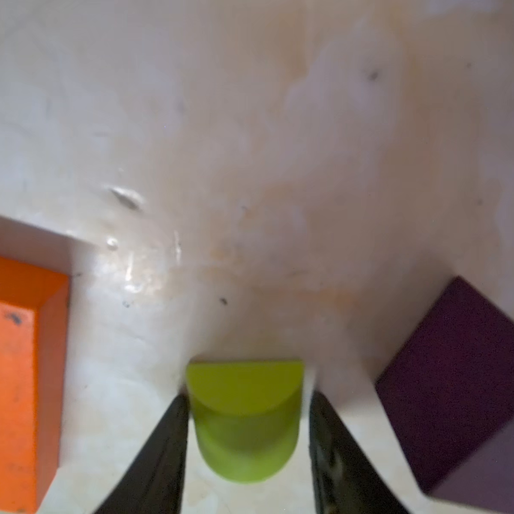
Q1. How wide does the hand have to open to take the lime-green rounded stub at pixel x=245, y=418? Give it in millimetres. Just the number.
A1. 31

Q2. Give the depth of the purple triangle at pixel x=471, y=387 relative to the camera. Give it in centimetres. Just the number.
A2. 6.6

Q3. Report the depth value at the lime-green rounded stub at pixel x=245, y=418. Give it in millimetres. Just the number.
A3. 79

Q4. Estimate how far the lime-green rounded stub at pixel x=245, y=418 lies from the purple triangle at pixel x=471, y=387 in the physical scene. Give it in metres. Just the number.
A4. 0.055

